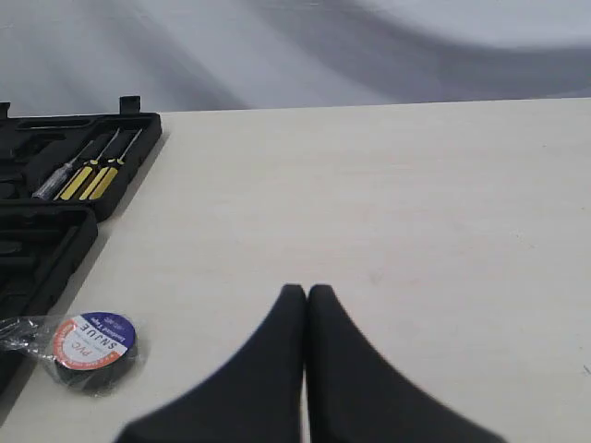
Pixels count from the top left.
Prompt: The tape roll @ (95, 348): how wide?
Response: 5.5 cm

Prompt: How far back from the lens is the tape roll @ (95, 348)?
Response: 31.6 cm

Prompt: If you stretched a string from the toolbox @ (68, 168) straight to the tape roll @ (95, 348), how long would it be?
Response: 25.4 cm

